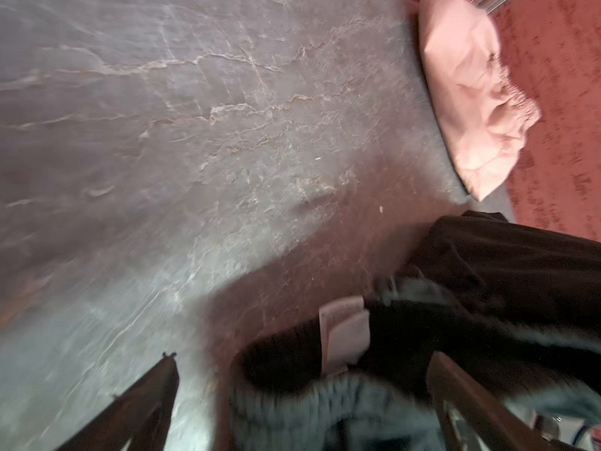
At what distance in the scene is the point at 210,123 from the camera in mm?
190

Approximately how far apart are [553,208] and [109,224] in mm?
797

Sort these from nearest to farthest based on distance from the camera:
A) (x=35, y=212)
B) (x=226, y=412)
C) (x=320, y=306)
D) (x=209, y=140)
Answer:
(x=35, y=212) → (x=226, y=412) → (x=209, y=140) → (x=320, y=306)

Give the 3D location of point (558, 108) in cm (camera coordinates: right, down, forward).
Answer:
(53.5, -22.6, 51.6)

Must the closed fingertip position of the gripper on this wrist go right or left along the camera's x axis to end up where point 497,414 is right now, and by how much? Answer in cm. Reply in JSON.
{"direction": "right", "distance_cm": 5.1}

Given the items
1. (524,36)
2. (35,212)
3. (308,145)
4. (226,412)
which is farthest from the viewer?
(524,36)

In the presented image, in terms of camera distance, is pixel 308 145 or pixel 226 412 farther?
pixel 308 145

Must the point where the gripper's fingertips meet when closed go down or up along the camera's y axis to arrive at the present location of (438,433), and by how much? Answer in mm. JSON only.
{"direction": "down", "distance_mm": 63}

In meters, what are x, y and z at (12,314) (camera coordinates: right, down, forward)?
(-0.135, 0.039, 0.120)

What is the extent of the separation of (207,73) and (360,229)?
19.0 cm

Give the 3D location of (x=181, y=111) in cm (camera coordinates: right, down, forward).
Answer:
(-8.4, -7.5, 17.9)

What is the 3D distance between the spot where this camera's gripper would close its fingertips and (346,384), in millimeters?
57

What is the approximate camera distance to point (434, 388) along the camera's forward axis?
0.091 m

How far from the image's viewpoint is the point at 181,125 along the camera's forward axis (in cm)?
17.8

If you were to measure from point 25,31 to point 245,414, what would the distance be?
0.225m

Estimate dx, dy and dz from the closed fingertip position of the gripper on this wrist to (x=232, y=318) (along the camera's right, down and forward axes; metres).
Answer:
(-0.048, 0.010, 0.083)

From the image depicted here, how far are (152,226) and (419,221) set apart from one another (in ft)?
1.003

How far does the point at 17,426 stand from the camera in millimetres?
116

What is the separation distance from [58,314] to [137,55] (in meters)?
0.153

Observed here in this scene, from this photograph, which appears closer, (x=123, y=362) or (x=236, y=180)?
(x=123, y=362)

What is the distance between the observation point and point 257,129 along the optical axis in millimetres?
213

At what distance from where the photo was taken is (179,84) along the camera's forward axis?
0.181 metres

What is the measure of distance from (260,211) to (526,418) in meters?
0.210

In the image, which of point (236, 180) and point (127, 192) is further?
point (236, 180)

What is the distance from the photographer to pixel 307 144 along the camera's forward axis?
0.242 metres

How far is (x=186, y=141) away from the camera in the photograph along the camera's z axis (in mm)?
178

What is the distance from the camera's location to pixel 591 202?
1.691ft
